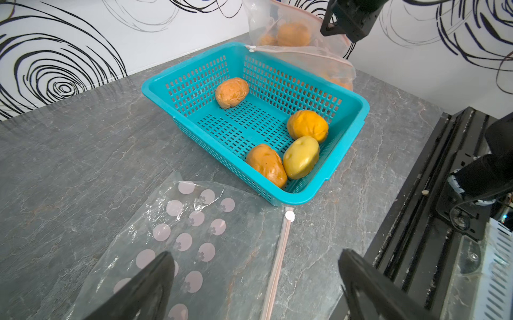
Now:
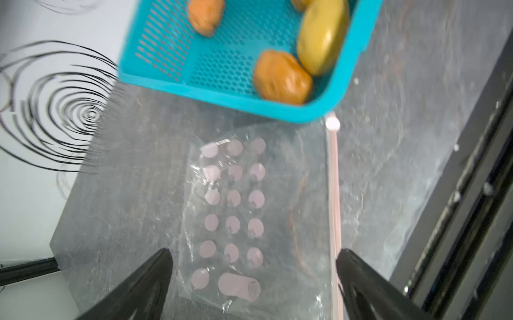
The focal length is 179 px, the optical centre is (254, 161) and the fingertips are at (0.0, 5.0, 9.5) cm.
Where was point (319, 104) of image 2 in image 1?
[293, 196]
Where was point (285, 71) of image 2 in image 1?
[273, 164]
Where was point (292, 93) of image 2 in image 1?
[273, 180]
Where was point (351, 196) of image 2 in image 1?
[287, 279]
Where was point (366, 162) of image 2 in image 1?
[304, 255]
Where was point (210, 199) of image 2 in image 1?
[157, 233]
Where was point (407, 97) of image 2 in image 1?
[337, 221]
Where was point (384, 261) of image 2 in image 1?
out of view
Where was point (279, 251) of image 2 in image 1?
[209, 315]
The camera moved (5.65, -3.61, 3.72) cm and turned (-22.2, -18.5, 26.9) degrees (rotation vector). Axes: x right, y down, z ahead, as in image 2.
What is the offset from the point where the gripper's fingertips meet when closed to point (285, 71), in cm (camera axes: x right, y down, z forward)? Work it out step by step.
In image 1: (273, 164)
Lens distortion: small
Without the rotation = (273, 164) rotated by (22.2, 18.5, -26.9) degrees = (320, 64)
Parallax in x = 320 - 285 = 35 px
Pixels from centre = 320 - 254 = 66 px
Depth = (focal length · move right - pixels from centre · move ahead) / parallax = (179 · 5.65 - 66 · 3.72) / 35 = (1011.35 - 245.52) / 35 = 765.83 / 35 = 21.9 cm
Right of the camera ≈ 3.7 cm
Down from the camera ≈ -10.3 cm
From the fingertips = (right, down, depth) - fingertips = (3.7, -10.3, 21.9) - (0.0, 5.0, 9.5) = (3.7, -15.3, 12.4) cm
Between the fingers? no
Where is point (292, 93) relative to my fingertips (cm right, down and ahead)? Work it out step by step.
In image 1: (273, 180)
Lens distortion: small
Without the rotation = (273, 180) rotated by (22.2, 18.5, -26.9) degrees = (327, 82)
Parallax in x = 327 - 292 = 35 px
Pixels from centre = 327 - 254 = 73 px
Depth = (focal length · move right - pixels from centre · move ahead) / parallax = (179 · 5.65 - 73 · 3.72) / 35 = (1011.35 - 271.56) / 35 = 739.79 / 35 = 21.1 cm
Right of the camera ≈ 4.5 cm
Down from the camera ≈ -7.5 cm
From the fingertips = (right, down, depth) - fingertips = (4.5, -7.5, 21.1) - (0.0, 5.0, 9.5) = (4.5, -12.5, 11.6) cm
Between the fingers? no
